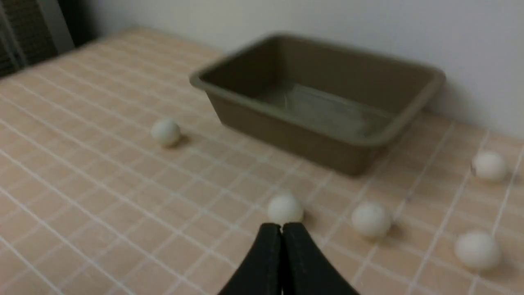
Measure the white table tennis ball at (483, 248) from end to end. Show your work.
Physical size ≈ 3.7 cm
Endpoints: (460, 260), (496, 242)
Size in pixels = √((496 − 460)² + (260 − 242)²) = 40 px
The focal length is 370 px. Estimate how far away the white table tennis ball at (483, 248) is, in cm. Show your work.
Distance = focal length × physical size / size in pixels = 370 × 3.7 / 40 = 34.2 cm
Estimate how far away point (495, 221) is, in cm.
41.2
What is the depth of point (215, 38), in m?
0.818
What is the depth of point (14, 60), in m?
0.952
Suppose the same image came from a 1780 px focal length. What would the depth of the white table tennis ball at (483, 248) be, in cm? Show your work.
Distance = focal length × physical size / size in pixels = 1780 × 3.7 / 40 = 164.7 cm
